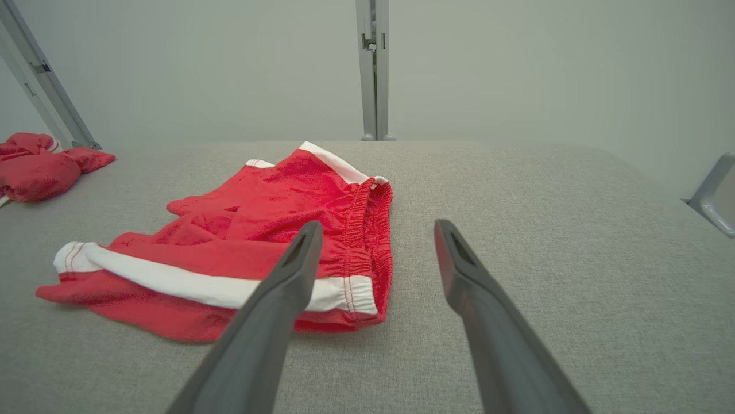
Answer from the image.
Depth reading at the spot at pixel <321, 198>?

Roughly 13.1 inches.

please estimate depth for the spot at pixel <604, 153>

It's about 18.6 inches away.

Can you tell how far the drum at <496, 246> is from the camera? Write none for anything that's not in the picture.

none

Locate any cloth with one point. Write none for anything that's not in the picture.

<376, 227>

